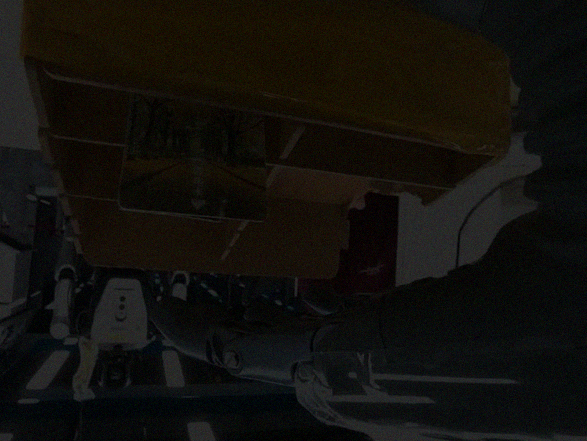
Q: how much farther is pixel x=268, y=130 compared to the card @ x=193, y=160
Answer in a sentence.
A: With the card @ x=193, y=160 set to zero depth, pixel x=268, y=130 sits at 3.6 cm.
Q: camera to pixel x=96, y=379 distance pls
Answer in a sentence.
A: In camera coordinates, pixel x=96, y=379 has a depth of 192.3 cm.
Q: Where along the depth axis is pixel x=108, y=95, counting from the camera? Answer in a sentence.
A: The picture puts pixel x=108, y=95 at a depth of 15.7 cm.
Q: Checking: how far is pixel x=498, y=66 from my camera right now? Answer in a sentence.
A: Relative to the camera, pixel x=498, y=66 sits at a depth of 19.2 cm.
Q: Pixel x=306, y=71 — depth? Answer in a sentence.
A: Pixel x=306, y=71 appears at a camera distance of 15.3 cm.
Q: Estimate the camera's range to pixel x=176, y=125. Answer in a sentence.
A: Pixel x=176, y=125 has a depth from the camera of 14.8 cm.
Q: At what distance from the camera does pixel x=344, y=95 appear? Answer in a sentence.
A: The depth of pixel x=344, y=95 is 15.8 cm.
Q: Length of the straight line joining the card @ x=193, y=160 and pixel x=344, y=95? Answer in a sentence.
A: Measured in 3D, the distance from the card @ x=193, y=160 to pixel x=344, y=95 is 6.5 cm.
